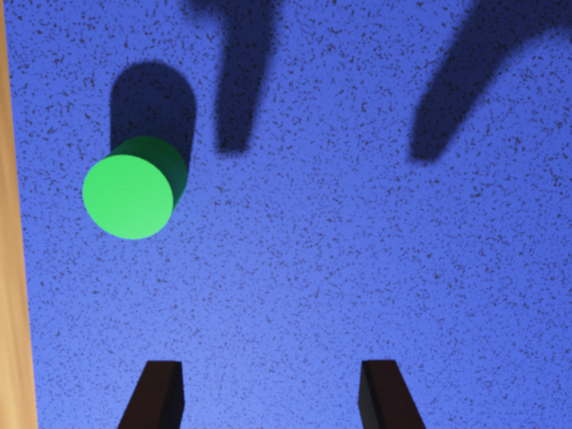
Comparing how far pixel column 216, row 202 and the cylinder at column 136, row 187 are from the camera, the farther is pixel column 216, row 202.
The picture puts pixel column 130, row 365 at a depth of 0.217 m.
The estimated depth of pixel column 396, row 106 from the camera is 0.175 m.
